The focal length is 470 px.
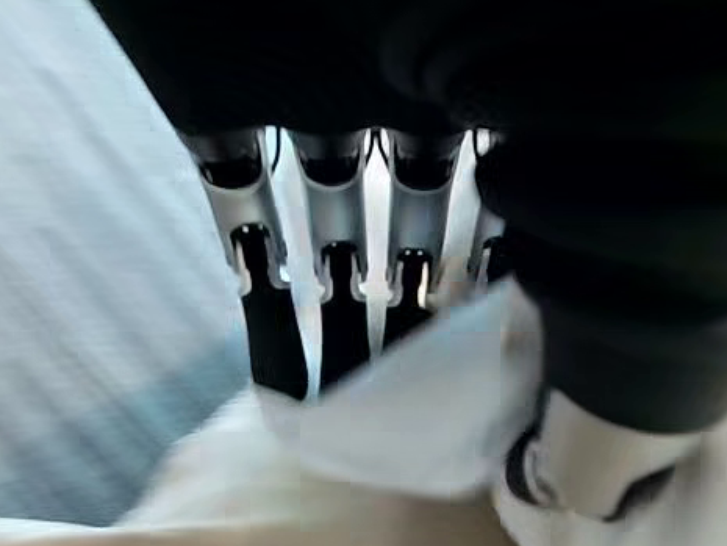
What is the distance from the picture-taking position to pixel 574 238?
0.063 metres

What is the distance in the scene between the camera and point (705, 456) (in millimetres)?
89

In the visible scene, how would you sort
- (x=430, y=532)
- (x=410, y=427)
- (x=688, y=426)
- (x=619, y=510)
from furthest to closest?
1. (x=430, y=532)
2. (x=410, y=427)
3. (x=619, y=510)
4. (x=688, y=426)

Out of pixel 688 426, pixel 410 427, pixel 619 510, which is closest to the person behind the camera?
pixel 688 426

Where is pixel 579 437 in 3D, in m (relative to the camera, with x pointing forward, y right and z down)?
(0.083, 0.039, 0.030)

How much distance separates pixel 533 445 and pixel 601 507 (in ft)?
0.057

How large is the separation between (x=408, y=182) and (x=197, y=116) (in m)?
0.066

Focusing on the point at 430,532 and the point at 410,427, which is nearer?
the point at 410,427

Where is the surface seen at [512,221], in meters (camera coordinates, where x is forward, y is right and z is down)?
(0.069, 0.021, -0.007)

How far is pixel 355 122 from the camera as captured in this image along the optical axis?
8.7 centimetres

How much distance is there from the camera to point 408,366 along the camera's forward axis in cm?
12.2

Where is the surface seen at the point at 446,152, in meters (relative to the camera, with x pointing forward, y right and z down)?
(0.130, 0.022, -0.032)

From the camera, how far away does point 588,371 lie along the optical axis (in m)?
0.075

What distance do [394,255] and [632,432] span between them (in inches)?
3.78

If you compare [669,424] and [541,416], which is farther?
[541,416]

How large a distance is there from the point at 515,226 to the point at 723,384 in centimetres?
3.7

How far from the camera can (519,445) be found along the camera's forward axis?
110 mm

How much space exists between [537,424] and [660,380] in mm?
42

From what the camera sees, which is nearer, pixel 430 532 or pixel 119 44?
pixel 119 44

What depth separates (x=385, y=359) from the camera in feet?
0.451

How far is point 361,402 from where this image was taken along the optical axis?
12.5cm

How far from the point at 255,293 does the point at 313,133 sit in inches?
2.77

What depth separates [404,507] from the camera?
191mm
